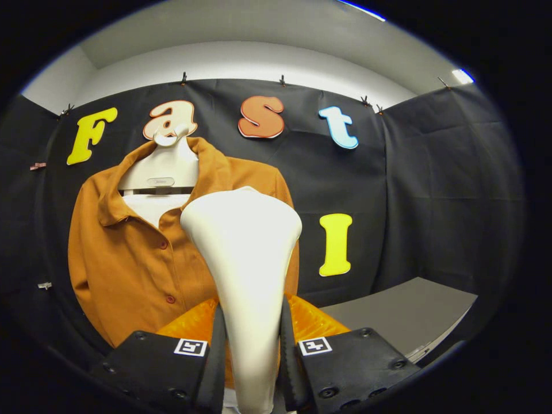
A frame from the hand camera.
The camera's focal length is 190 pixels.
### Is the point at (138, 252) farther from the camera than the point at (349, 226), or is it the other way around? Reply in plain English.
Between the point at (349, 226) and the point at (138, 252), the one that lies farther from the camera is the point at (349, 226).

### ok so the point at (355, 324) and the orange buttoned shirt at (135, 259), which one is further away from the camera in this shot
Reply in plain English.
Between the point at (355, 324) and the orange buttoned shirt at (135, 259), the one lying at greater depth is the point at (355, 324).

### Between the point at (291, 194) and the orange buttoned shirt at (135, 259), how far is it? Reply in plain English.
A straight line from the orange buttoned shirt at (135, 259) to the point at (291, 194) would be 61.2 centimeters long.

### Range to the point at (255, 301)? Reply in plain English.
Seen from the camera, the point at (255, 301) lies at a depth of 10.3 centimeters.

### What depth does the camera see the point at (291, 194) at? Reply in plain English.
The camera is separated from the point at (291, 194) by 74.0 centimeters.

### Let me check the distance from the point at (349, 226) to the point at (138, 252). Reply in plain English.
Measured point to point, the point at (349, 226) and the point at (138, 252) are 80.4 centimeters apart.

